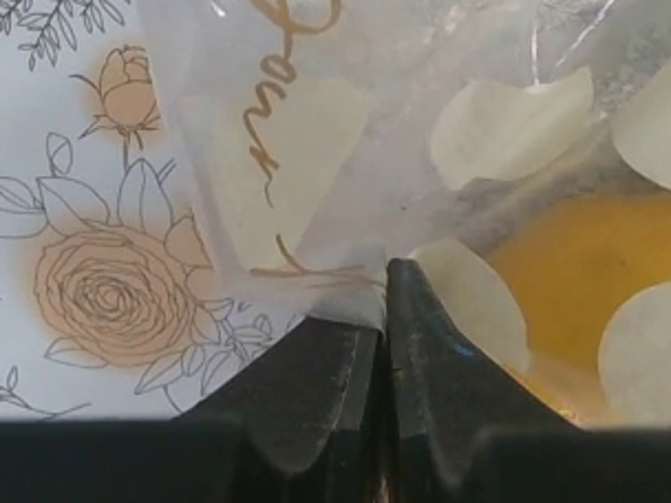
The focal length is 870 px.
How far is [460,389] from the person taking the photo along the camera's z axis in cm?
8.8

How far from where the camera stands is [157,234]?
0.206 metres

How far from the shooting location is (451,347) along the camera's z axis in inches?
3.95

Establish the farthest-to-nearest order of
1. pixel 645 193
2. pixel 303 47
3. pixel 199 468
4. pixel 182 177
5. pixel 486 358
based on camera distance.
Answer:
pixel 182 177 > pixel 303 47 > pixel 645 193 > pixel 486 358 > pixel 199 468

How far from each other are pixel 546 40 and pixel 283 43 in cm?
5.2

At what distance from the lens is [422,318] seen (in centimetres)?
11.0

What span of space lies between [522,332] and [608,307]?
0.048 feet

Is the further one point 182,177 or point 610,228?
point 182,177

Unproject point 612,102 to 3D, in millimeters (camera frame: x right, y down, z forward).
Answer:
(45, -24, 138)

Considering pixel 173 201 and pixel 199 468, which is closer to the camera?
pixel 199 468

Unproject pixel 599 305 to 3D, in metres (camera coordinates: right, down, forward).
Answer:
(0.041, 0.008, 0.133)

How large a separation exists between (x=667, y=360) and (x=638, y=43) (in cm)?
5.2

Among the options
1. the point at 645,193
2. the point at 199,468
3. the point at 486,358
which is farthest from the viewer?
the point at 645,193

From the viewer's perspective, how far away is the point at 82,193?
0.202 meters

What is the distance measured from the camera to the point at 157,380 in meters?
0.231

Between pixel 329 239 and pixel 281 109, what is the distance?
0.029 meters

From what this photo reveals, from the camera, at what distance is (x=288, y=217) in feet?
0.604

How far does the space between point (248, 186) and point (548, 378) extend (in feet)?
0.256

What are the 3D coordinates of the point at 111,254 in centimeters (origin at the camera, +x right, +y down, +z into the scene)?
(-5.3, 0.0, 21.0)

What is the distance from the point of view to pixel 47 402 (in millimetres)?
238

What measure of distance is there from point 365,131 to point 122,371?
0.101 m

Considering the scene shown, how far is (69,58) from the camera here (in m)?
0.183

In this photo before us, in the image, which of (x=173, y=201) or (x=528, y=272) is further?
(x=173, y=201)
